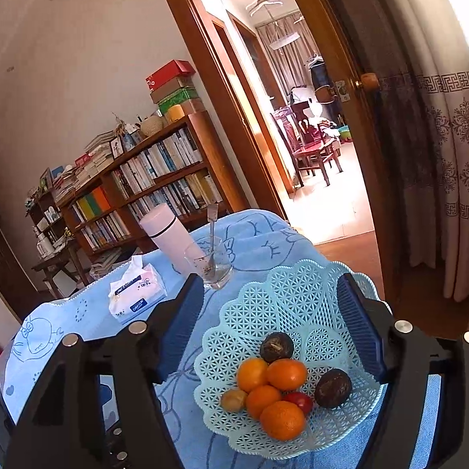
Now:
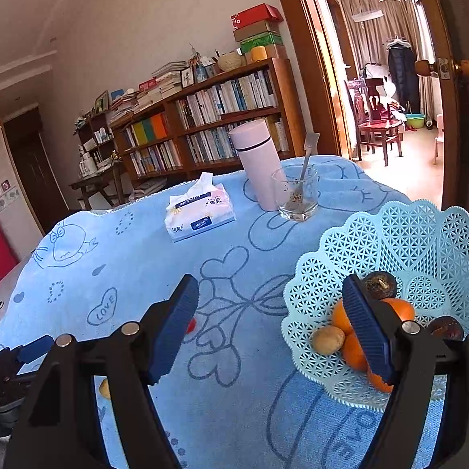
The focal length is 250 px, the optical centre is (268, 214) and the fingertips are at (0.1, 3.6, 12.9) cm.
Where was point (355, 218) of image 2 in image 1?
[247, 289]
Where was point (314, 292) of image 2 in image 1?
[224, 359]
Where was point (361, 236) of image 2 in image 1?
[256, 303]
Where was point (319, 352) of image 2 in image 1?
[229, 410]
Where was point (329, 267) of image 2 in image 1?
[234, 335]
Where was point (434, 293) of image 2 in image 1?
[330, 343]
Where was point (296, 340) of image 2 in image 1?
[208, 402]
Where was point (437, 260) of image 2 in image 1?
[330, 312]
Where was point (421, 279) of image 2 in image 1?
[318, 332]
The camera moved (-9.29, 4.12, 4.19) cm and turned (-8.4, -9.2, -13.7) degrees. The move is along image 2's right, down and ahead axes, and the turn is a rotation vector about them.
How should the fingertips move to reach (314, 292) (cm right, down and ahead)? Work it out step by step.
Same point in image 1: (224, 359)
Lens distortion: too large to triangulate
Estimated depth ≈ 24.9 cm
Right of the camera ≈ 4.9 cm
Down from the camera ≈ 8.1 cm
From the fingertips = (right, down, depth) - fingertips = (4.9, 8.1, 24.9) - (0.1, 3.6, 12.9) = (4.8, 4.5, 12.0) cm
Between the fingers? no
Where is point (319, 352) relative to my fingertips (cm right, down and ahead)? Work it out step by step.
Same point in image 1: (229, 410)
Lens distortion: too large to triangulate
Estimated depth ≈ 18.5 cm
Right of the camera ≈ 4.3 cm
Down from the camera ≈ 11.6 cm
From the fingertips = (right, down, depth) - fingertips = (4.3, 11.6, 18.5) - (0.1, 3.6, 12.9) = (4.2, 8.0, 5.6) cm
Between the fingers? no
